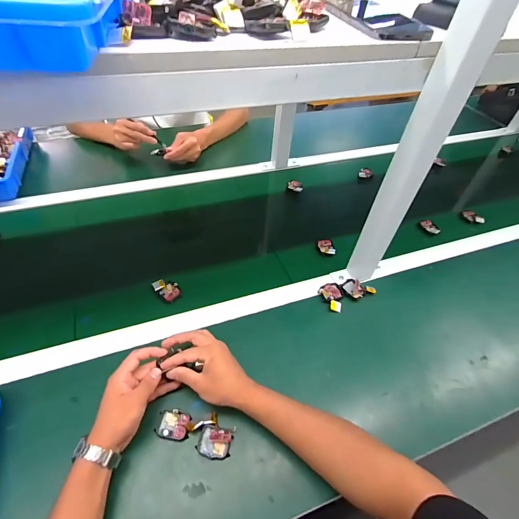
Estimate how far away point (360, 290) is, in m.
0.62
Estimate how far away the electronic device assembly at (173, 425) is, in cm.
44.8
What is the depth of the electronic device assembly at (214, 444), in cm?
43.7
